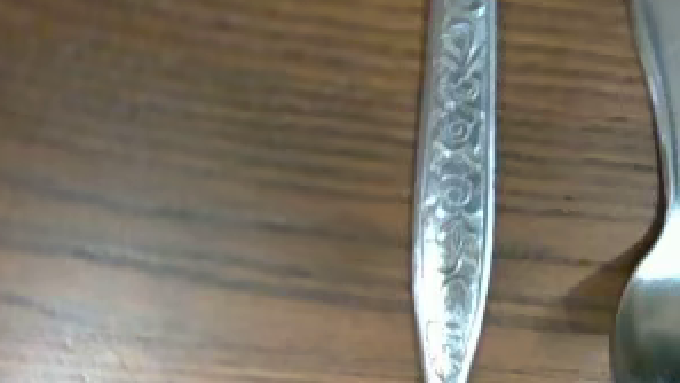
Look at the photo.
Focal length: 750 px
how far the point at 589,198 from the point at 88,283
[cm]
Straight line: 7.8 centimetres.
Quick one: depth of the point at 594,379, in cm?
Looks like 11.5 centimetres.
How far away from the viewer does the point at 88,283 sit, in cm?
The point at 88,283 sits about 12.1 centimetres away.
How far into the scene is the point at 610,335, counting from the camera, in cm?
Roughly 10.6 centimetres.
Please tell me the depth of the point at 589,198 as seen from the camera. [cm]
10.4 centimetres, roughly.
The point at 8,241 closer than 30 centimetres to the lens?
Yes
